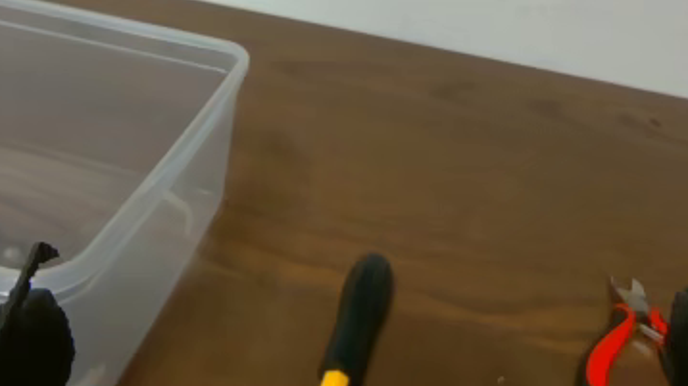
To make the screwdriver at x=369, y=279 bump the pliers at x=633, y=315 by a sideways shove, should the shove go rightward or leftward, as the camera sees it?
rightward
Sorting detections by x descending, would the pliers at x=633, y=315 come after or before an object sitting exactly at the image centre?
before
